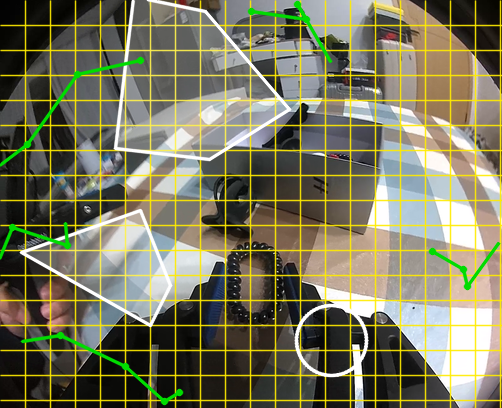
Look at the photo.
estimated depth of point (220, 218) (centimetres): 15.7
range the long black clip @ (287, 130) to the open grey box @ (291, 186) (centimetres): 8.8
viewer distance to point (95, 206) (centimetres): 10.2
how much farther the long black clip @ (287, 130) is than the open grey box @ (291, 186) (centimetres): 4.9
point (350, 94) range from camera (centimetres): 100.8
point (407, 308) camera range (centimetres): 9.2
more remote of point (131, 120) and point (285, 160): point (131, 120)
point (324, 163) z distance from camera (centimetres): 12.1
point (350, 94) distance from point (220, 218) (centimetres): 138.0
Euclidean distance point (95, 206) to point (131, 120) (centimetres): 332.7
